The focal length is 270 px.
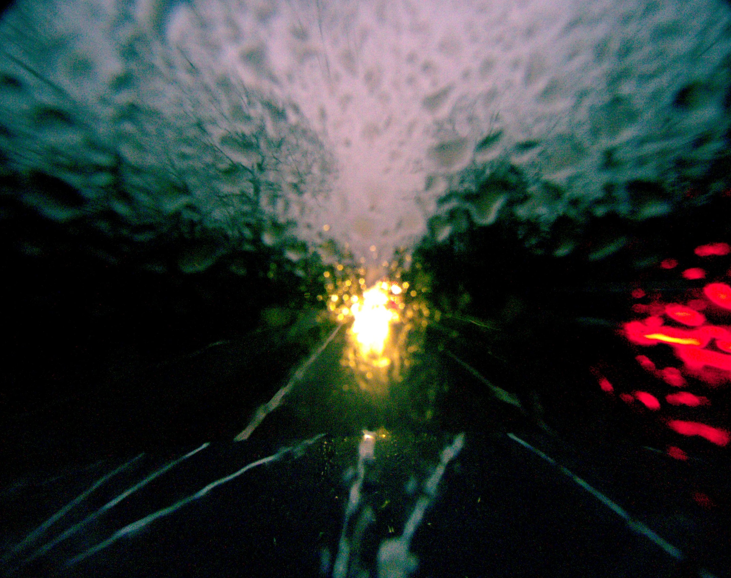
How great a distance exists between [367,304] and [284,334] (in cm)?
1664

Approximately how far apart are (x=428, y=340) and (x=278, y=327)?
8.98 meters

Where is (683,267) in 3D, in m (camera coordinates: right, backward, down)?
(12.43, -10.46, -0.82)

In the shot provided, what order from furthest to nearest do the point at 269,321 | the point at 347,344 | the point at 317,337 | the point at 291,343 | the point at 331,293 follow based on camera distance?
the point at 331,293 → the point at 269,321 → the point at 317,337 → the point at 291,343 → the point at 347,344

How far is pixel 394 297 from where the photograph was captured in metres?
51.3

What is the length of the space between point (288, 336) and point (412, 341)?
5.35 metres

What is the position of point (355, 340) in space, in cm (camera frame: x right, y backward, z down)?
(-35, -963, 183)

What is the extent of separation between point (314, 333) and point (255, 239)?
26.7 m

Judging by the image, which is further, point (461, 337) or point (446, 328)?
point (446, 328)

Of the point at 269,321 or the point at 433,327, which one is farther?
the point at 269,321

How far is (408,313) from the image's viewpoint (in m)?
21.1

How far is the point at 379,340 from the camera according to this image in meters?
9.39

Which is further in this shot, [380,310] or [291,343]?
[380,310]

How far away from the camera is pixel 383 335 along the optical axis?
34.5ft

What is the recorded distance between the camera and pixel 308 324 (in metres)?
15.9

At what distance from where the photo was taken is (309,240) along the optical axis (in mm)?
46341

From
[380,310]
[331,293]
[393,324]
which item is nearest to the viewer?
[393,324]

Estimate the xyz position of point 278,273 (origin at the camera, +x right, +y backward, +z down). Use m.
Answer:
(-12.99, -41.38, -2.39)

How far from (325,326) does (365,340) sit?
5.13 metres

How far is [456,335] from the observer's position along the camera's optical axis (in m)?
10.2

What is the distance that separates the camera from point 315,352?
7.94 meters

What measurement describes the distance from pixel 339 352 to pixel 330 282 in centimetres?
5499

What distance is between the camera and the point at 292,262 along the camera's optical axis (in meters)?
49.2
